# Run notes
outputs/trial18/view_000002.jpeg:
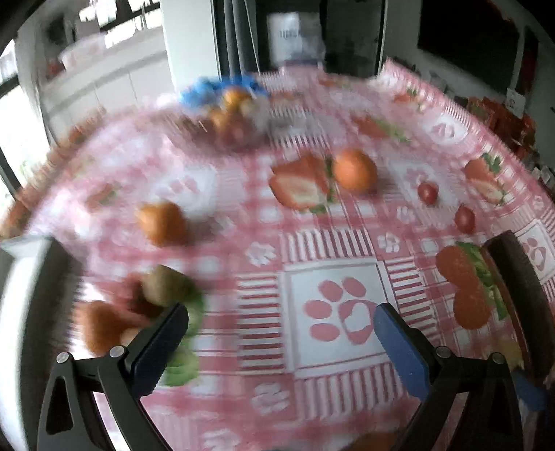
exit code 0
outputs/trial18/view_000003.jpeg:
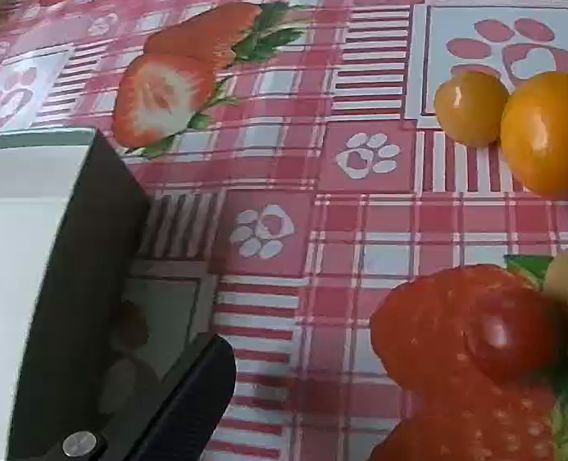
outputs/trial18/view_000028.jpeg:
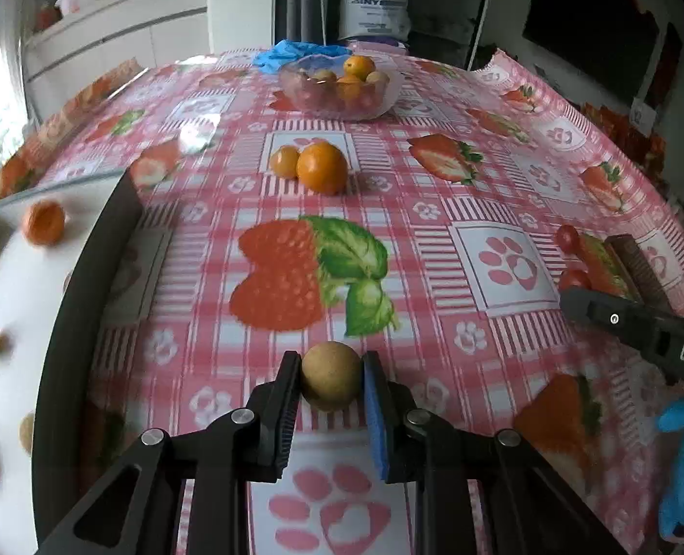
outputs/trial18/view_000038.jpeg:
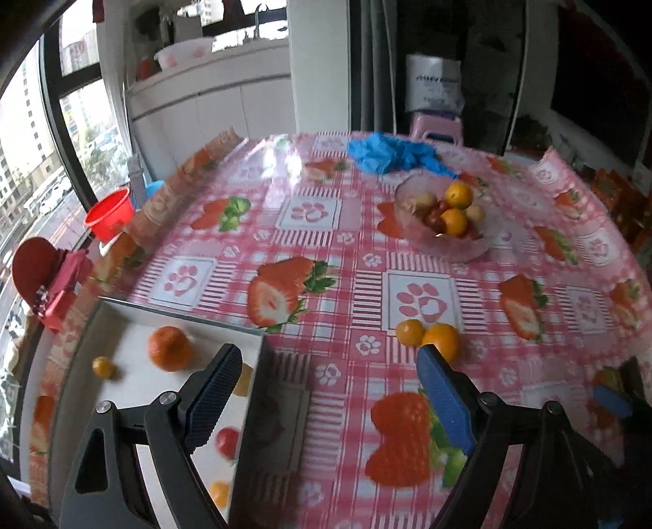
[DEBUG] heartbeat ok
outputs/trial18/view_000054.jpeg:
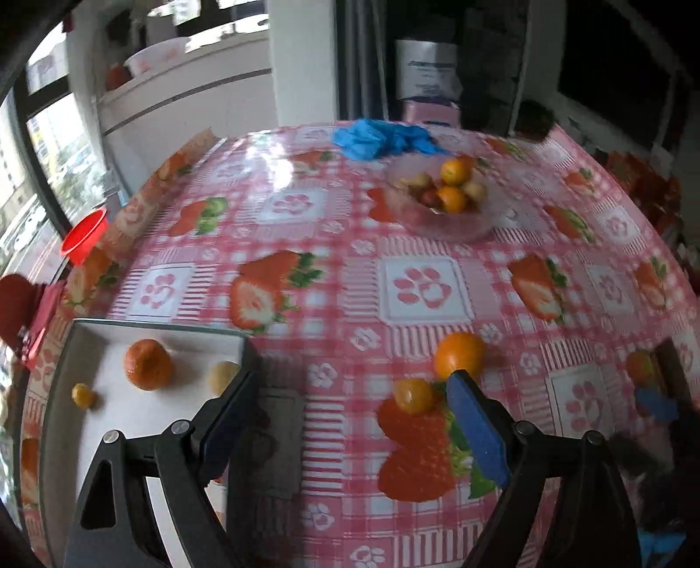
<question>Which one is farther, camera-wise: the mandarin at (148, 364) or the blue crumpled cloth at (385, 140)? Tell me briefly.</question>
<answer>I'd go with the blue crumpled cloth.</answer>
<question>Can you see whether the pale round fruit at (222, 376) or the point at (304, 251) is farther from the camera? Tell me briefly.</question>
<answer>Farther: the point at (304, 251)</answer>
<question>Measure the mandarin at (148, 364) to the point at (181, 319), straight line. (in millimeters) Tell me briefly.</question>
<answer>roughly 65 millimetres</answer>
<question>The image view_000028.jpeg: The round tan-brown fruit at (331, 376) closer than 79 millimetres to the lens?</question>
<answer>No.</answer>
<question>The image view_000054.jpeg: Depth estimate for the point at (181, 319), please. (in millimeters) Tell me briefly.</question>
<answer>Estimated at 200 millimetres.</answer>
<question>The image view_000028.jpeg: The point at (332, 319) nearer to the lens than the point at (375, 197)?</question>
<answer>Yes.</answer>
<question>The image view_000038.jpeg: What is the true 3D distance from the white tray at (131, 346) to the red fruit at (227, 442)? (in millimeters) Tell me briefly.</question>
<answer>Estimated: 150 millimetres.</answer>
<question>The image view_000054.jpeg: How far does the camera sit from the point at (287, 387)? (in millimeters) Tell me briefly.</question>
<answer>167 millimetres from the camera.</answer>
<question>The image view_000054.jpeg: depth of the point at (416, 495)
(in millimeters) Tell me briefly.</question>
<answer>Close to 124 millimetres.</answer>
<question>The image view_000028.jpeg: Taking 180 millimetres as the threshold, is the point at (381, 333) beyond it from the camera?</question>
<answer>No.</answer>
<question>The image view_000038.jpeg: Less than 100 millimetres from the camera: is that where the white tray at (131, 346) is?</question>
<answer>No.</answer>
